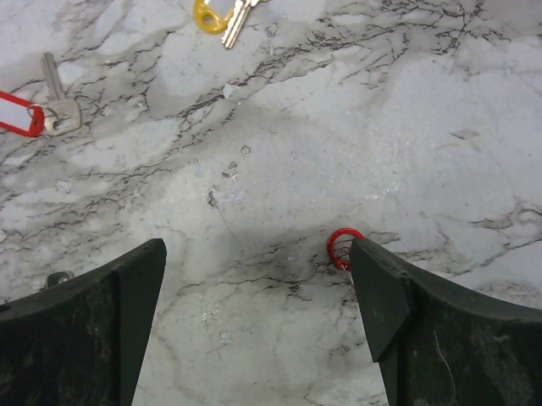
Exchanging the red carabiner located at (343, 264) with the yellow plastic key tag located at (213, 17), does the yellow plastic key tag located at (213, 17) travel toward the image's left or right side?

right

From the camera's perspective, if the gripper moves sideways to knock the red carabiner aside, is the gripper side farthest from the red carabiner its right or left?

left

